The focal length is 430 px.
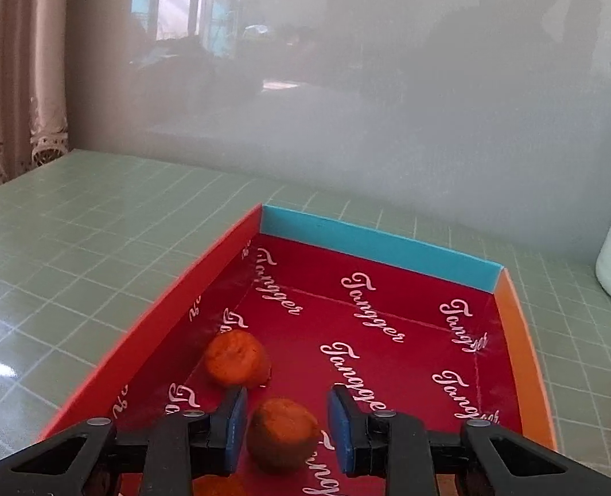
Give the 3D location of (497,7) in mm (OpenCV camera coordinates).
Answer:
(210, -269, 382)

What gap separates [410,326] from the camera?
0.28 metres

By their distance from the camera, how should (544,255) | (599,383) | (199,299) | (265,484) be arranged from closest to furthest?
1. (265,484)
2. (199,299)
3. (599,383)
4. (544,255)

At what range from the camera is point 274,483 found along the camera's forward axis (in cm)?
16.1

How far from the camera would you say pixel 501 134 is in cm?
43.6

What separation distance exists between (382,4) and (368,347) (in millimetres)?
376

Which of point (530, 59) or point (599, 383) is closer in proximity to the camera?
point (599, 383)

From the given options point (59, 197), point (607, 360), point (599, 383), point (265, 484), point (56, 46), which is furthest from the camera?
point (56, 46)

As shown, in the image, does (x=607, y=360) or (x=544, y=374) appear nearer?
(x=544, y=374)

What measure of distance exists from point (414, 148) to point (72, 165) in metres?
0.42

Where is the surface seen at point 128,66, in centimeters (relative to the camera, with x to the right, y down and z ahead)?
(-24.2, -26.0, 52.6)

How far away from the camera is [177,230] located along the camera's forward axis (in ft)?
1.17

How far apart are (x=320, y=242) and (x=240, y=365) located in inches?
4.28

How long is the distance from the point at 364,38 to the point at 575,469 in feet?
1.54

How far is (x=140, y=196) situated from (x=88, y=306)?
7.49 inches

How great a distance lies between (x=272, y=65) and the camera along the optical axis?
0.48 metres

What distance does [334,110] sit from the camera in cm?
48.2

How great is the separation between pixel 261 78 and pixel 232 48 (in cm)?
5.5

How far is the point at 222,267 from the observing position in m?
0.23

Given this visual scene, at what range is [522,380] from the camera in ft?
0.58

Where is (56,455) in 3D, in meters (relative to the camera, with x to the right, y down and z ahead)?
(-0.053, 0.043, 0.072)

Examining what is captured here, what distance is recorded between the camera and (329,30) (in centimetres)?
44.7
